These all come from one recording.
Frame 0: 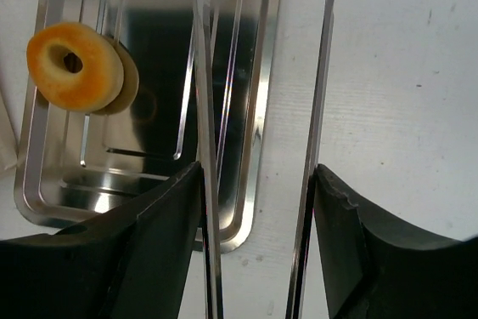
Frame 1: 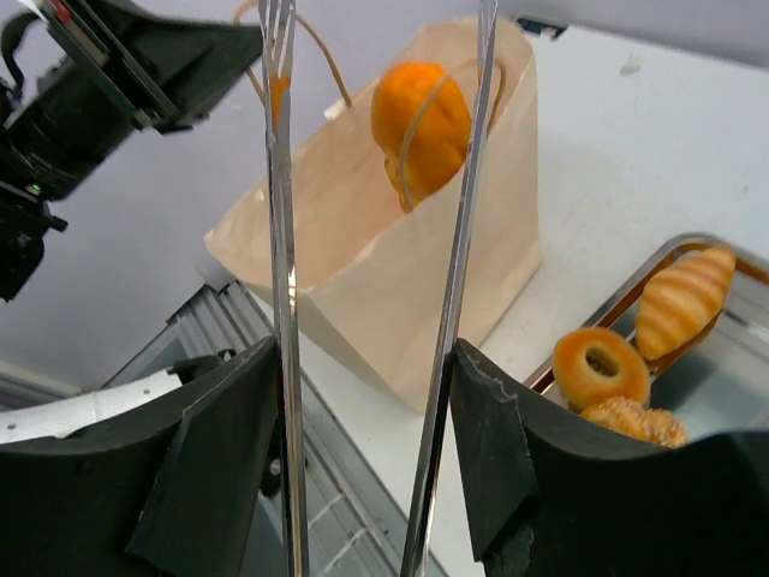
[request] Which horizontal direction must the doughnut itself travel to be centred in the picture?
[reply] left
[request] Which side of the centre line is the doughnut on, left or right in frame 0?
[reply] left
